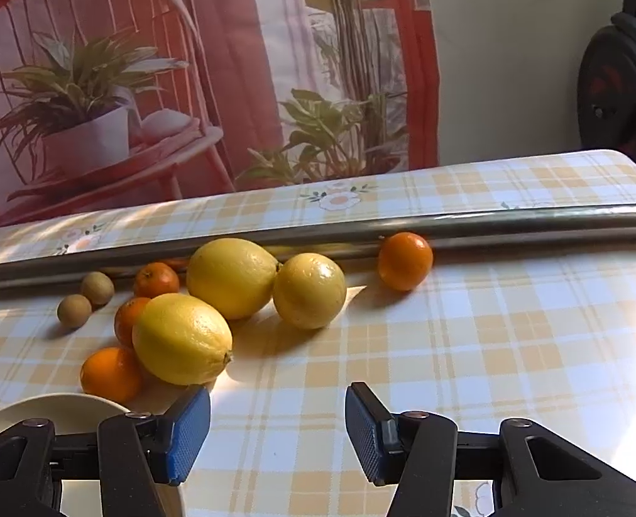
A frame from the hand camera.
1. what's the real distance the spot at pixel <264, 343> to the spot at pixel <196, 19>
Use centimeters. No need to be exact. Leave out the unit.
58
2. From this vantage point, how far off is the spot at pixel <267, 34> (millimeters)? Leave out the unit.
728
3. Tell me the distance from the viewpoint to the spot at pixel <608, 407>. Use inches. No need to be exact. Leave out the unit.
8
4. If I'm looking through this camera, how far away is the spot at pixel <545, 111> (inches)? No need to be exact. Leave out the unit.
50
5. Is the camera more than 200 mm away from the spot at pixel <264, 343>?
yes
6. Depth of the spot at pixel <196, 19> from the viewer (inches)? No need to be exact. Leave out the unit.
26
